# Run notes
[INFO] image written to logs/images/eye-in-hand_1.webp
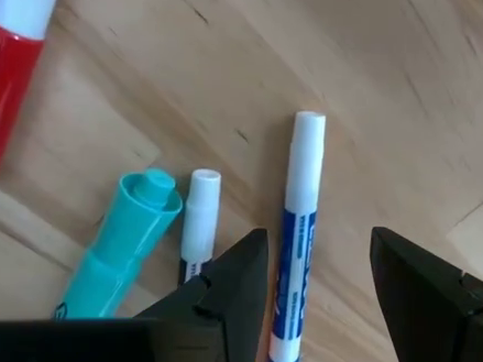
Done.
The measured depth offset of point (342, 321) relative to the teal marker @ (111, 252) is 0.9 inches.
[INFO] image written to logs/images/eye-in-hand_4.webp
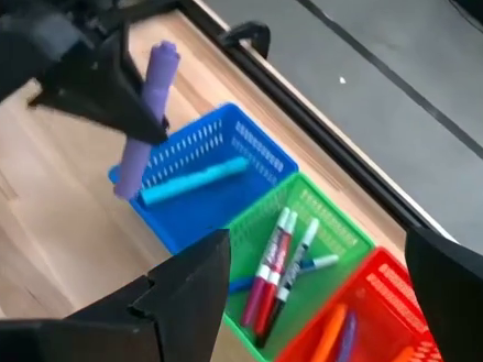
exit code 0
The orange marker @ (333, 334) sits 13.0 inches from the camera.
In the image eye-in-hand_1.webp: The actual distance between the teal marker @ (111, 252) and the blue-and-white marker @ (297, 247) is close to 2.1 inches.
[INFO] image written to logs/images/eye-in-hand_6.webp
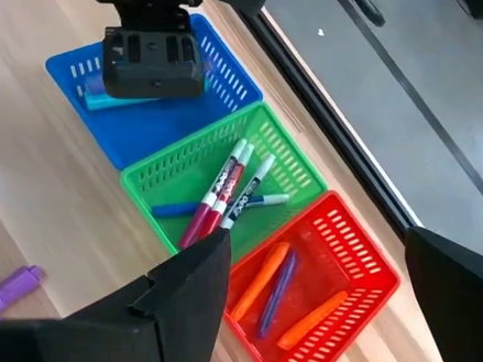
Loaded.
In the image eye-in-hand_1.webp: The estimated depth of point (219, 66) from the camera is 3.9 inches.
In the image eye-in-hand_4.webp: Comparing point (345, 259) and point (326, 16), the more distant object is point (326, 16).
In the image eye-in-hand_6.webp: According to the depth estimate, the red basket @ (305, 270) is 14.2 inches from the camera.
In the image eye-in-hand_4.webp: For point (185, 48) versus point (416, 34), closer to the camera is point (185, 48).
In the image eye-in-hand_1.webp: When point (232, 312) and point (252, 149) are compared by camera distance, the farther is point (252, 149).
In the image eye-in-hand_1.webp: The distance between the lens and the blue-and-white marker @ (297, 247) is 4.3 inches.
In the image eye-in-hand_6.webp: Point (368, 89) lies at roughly 65.1 inches from the camera.
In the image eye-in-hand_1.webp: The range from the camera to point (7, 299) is 5.1 inches.
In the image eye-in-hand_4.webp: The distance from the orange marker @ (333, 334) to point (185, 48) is 16.5 inches.
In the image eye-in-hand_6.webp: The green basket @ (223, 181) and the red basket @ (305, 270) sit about 4.8 inches from each other.
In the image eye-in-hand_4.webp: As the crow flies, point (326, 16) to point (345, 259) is 77.6 inches.
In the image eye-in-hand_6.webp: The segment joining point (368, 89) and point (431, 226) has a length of 27.5 inches.
